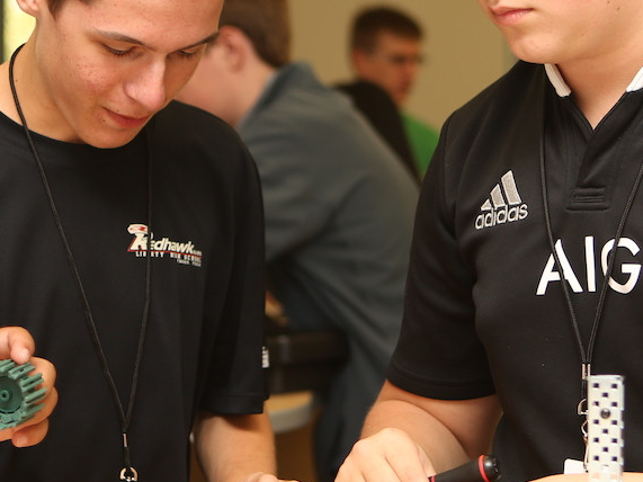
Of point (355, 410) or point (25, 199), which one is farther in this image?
point (355, 410)

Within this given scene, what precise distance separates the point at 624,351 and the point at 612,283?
7cm

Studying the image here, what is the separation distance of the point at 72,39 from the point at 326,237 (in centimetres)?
169

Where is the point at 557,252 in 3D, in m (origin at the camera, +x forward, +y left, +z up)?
(1.63, -0.23, -0.01)

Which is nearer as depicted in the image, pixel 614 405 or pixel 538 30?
pixel 614 405

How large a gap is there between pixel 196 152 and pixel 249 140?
1352mm

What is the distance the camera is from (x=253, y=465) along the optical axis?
199 cm

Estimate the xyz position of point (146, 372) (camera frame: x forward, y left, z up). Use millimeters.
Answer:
(1920, 207, -155)

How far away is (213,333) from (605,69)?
2.08 ft

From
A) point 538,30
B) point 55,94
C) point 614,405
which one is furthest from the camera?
point 55,94

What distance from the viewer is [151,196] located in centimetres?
196

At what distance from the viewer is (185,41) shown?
1774 millimetres

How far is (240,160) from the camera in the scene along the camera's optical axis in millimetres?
2079

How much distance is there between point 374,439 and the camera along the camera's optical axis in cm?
155

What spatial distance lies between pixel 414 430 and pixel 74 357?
0.41 metres

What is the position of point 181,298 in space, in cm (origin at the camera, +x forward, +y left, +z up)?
(196, 17, -7)

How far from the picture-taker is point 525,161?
1707 mm

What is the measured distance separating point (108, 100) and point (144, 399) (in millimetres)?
362

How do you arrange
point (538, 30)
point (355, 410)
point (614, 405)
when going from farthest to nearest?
point (355, 410) → point (538, 30) → point (614, 405)

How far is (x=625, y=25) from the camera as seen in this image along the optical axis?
5.27 feet

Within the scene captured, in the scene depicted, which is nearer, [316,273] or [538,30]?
[538,30]

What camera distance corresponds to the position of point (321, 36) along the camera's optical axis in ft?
26.9

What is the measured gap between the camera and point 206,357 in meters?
2.03
